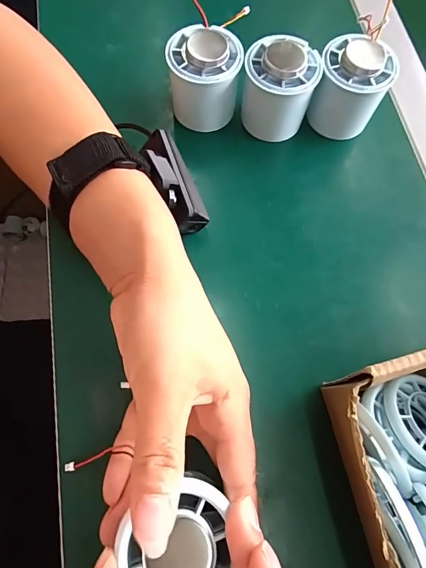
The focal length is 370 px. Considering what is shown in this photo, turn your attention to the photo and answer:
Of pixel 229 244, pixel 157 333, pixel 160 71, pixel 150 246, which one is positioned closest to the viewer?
pixel 157 333

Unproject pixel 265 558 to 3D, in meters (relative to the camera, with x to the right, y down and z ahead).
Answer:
(0.020, 0.106, 0.142)

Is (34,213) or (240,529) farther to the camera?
(34,213)

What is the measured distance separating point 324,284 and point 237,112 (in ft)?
0.53

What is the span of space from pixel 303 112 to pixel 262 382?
0.670 ft

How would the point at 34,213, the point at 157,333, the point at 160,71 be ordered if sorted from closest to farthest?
the point at 157,333, the point at 160,71, the point at 34,213

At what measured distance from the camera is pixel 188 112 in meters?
0.29

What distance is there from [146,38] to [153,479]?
0.35m

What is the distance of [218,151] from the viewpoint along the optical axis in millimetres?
306

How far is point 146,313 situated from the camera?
0.17 meters

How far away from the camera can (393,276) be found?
27.0 cm

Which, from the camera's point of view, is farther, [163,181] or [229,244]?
[229,244]

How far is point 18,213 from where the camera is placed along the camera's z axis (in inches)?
39.91

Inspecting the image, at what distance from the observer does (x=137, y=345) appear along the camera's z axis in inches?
6.59

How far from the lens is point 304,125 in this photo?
30.2cm

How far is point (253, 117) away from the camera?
11.63 inches

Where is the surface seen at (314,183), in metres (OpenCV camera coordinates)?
(0.081, -0.080, 0.294)

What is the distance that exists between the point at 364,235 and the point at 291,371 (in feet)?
0.40

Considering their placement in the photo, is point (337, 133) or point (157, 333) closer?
point (157, 333)

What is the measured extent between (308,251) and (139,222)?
138mm

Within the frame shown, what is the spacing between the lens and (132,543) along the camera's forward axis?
0.17 meters

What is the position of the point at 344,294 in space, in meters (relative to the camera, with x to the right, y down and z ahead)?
(0.094, 0.007, 0.263)

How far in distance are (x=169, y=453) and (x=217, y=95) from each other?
0.783 ft
